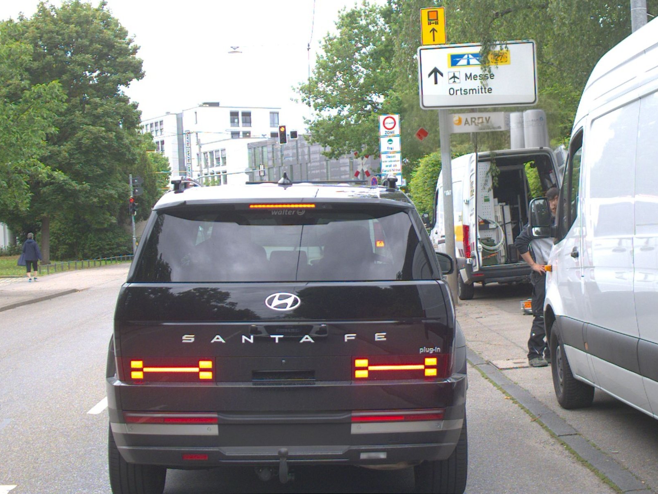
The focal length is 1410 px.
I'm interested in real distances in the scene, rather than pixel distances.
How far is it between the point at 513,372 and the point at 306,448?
24.4 feet

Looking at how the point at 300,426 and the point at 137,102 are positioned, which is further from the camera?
the point at 137,102

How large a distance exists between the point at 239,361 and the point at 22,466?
2702 millimetres

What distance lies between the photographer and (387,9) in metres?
66.1

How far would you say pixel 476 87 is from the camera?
78.7 feet

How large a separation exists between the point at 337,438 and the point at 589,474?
246 cm

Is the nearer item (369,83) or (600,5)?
(600,5)

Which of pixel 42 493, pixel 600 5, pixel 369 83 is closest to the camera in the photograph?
pixel 42 493

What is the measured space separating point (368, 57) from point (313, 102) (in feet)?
10.5

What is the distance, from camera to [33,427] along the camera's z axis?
1067 centimetres

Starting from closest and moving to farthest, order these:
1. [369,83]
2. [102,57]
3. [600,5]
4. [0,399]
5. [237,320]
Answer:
[237,320] < [0,399] < [600,5] < [102,57] < [369,83]

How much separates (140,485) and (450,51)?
17.6 meters

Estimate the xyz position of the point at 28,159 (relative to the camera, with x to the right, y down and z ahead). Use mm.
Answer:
(-7818, -2250, 36679)

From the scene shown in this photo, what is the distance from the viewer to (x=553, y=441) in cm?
977

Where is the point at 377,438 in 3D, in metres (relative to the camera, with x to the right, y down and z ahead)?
(0.23, 0.90, 6.70)

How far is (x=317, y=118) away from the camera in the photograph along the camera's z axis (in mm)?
66042

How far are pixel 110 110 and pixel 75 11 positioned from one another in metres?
5.22

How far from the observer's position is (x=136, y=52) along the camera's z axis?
6054 cm

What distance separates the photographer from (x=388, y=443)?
262 inches

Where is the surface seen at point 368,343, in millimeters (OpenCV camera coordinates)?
(185, 453, 6650)

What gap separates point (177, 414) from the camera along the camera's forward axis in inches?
262

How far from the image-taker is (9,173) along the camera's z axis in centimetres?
3675

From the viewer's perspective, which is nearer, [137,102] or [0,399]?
[0,399]
